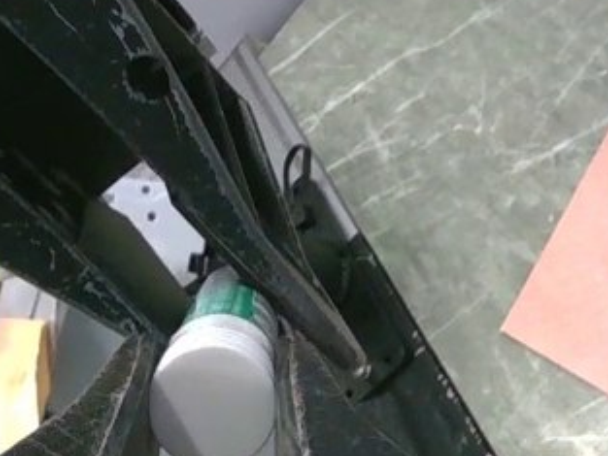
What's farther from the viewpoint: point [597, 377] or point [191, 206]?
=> Point [597, 377]
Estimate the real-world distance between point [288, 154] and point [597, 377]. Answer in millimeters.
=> 333 millimetres
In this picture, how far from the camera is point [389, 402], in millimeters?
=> 595 millimetres
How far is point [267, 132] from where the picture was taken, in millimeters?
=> 774 millimetres
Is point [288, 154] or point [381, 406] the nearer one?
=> Point [381, 406]
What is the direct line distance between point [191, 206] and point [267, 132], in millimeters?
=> 610 millimetres
